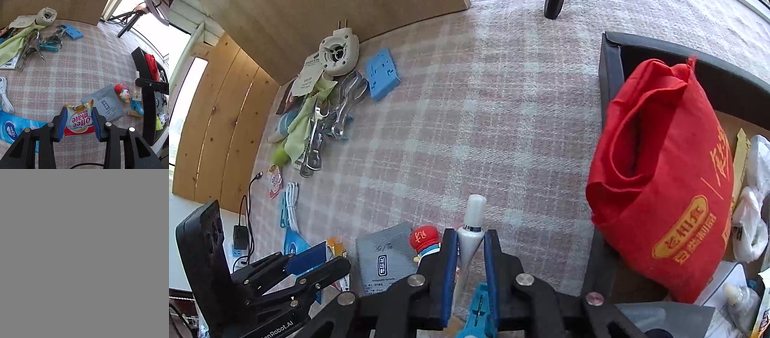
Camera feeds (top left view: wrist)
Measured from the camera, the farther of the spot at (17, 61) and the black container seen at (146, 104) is the black container seen at (146, 104).
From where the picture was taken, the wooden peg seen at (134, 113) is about 15.2 centimetres away.
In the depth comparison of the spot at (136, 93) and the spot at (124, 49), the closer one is the spot at (136, 93).
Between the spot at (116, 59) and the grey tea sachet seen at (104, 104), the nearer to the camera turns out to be the grey tea sachet seen at (104, 104).
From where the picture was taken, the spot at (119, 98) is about 16.6 centimetres away.
